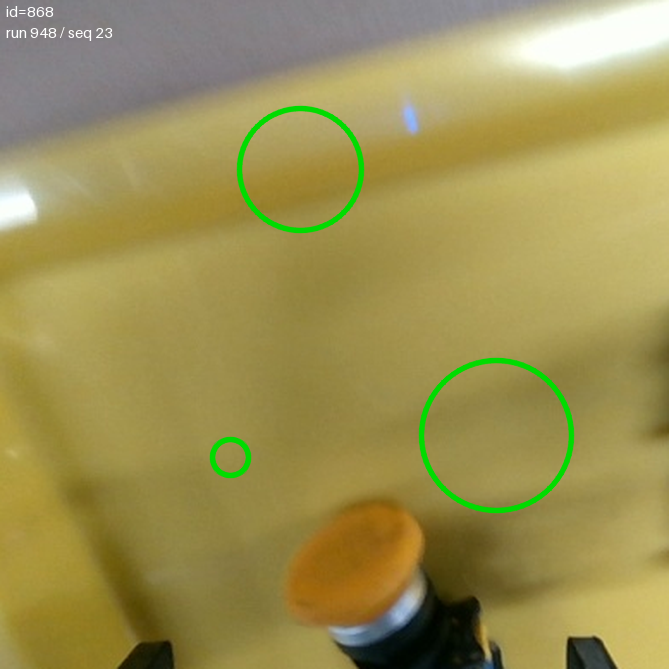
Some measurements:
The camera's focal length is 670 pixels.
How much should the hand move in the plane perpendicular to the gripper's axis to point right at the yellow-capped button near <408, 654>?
0.9 cm to the right, 0.3 cm down
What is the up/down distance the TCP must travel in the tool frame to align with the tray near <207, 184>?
10.7 cm up
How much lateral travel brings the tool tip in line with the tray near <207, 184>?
3.0 cm to the left
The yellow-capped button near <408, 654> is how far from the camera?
16.8 cm
